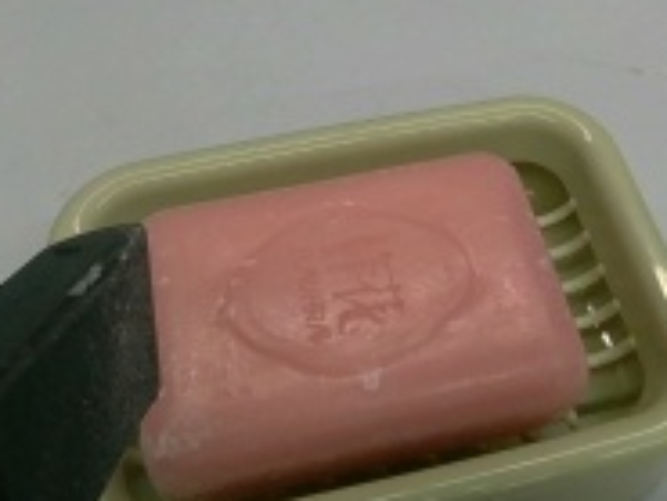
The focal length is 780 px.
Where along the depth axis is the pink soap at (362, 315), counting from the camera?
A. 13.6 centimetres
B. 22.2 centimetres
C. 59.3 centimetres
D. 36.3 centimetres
A

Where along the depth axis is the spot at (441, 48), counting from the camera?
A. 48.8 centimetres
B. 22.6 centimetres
B

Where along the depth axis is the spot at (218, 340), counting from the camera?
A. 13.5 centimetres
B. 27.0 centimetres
A

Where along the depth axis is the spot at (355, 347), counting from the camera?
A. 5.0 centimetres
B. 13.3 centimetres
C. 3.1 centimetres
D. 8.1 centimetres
B

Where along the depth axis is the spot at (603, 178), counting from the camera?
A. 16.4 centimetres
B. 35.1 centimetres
A

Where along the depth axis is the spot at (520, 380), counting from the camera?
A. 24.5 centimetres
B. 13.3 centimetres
B

